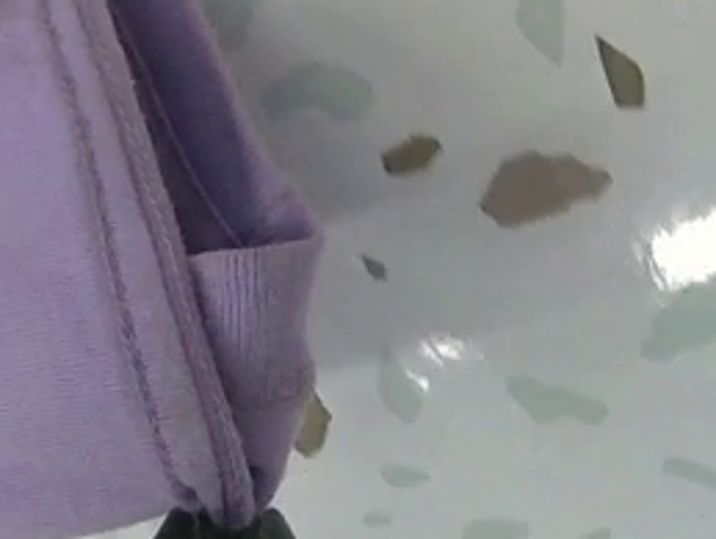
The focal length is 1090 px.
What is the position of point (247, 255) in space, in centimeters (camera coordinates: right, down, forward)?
(-1.6, -0.2, 15.9)

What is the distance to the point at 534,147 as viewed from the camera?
19.2 cm

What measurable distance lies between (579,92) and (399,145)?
0.031 metres

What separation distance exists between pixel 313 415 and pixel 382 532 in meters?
0.028

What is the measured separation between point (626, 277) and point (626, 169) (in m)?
0.019

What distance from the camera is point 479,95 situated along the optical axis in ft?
0.625

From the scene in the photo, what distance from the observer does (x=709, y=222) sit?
0.191 meters

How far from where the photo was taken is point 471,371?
204 mm

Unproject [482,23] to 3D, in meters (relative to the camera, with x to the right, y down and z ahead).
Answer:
(0.020, -0.040, 0.187)

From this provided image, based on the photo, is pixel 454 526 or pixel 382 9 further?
pixel 454 526

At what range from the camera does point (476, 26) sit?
18.8 centimetres

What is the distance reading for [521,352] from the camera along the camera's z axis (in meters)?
0.202

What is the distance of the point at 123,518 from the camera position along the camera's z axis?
0.677 feet

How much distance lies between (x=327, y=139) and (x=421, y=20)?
0.025 m

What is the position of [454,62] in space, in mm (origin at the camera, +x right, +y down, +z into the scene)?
(16, -34, 190)

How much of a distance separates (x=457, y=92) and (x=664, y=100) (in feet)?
0.109

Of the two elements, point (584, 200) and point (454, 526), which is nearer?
point (584, 200)

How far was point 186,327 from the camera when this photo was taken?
161 millimetres

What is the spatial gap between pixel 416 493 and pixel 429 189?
6.0 centimetres

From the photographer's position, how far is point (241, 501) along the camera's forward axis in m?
0.151
